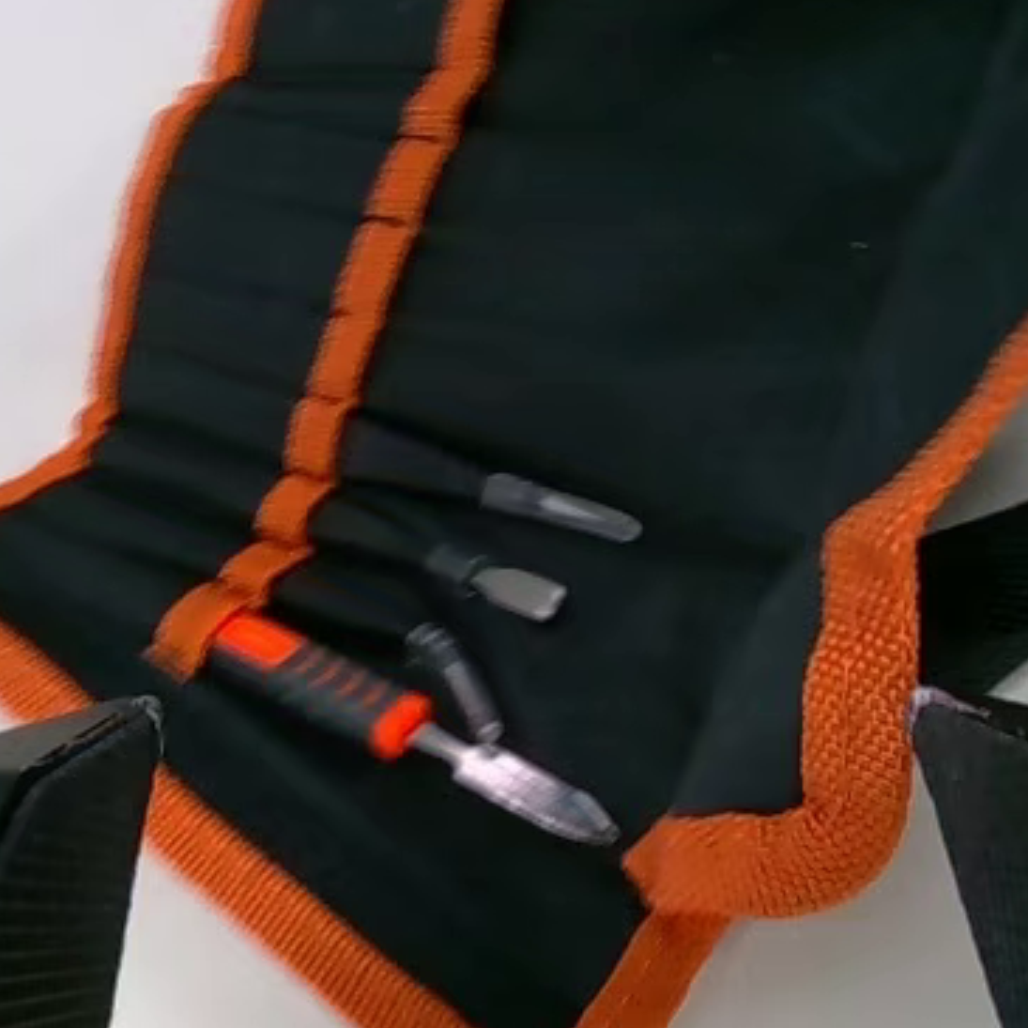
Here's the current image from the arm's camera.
How wide is the red-and-black handle, so I know how far to open the claw, in millimeters? A rough figure will do. Format: JSON
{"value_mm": 11}
Find the distance between the orange-handled driver at (x=277, y=663) and the tool roll at (x=533, y=257). (Unit: millimeters) A rough figure will do. Format: JSON
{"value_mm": 82}
the depth at the tool roll, in millimeters? A rough figure will do. Format: JSON
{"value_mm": 192}
